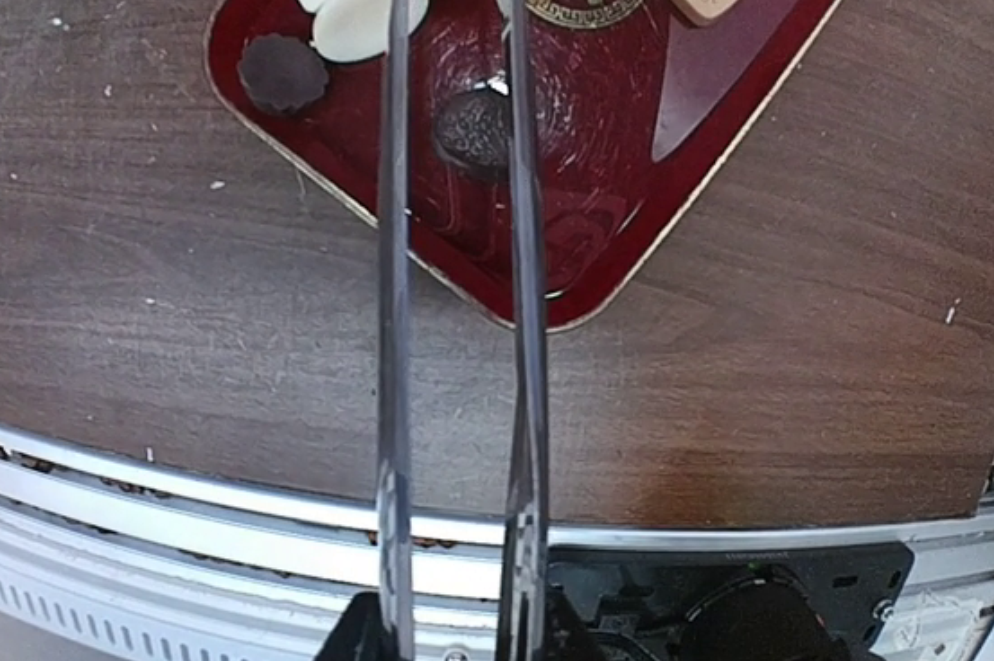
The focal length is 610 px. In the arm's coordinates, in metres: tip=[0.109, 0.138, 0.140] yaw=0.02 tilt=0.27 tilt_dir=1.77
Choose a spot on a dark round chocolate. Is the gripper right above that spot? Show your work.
Dark round chocolate: pixel (283, 70)
Where the gripper would land: (475, 382)
Gap right in the image ≈ -0.060 m
Gap up in the image ≈ 0.111 m
Image right, in the arm's axes = (cos(yaw), sin(yaw)) = (cos(0.02), sin(0.02)) = (1.000, 0.020)
Image up, in the arm's axes = (-sin(yaw), cos(yaw)) = (-0.020, 1.000)
Move = gap right * image right + gap up * image up = -0.060 * (1.000, 0.020) + 0.111 * (-0.020, 1.000) = (-0.062, 0.110) m
Target = tip + move = (0.109, 0.138) + (-0.062, 0.110) = (0.047, 0.248) m
Length of the move = sqrt((-0.062)^2 + 0.110^2) = 0.126 m
Lined up (within 0.02 m)? 0.126 >= 0.02, so no
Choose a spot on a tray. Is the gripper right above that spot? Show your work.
Tray: pixel (649, 97)
Where the gripper would land: (475, 382)
Gap right in the image ≈ 0.063 m
Gap up in the image ≈ 0.103 m
Image right, in the arm's axes = (cos(yaw), sin(yaw)) = (cos(0.02), sin(0.02)) = (1.000, 0.020)
Image up, in the arm's axes = (-sin(yaw), cos(yaw)) = (-0.020, 1.000)
Move = gap right * image right + gap up * image up = 0.063 * (1.000, 0.020) + 0.103 * (-0.020, 1.000) = (0.061, 0.104) m
Target = tip + move = (0.109, 0.138) + (0.061, 0.104) = (0.170, 0.242) m
Length of the move = sqrt(0.061^2 + 0.104^2) = 0.121 m
Lined up (within 0.02 m)? 0.121 >= 0.02, so no
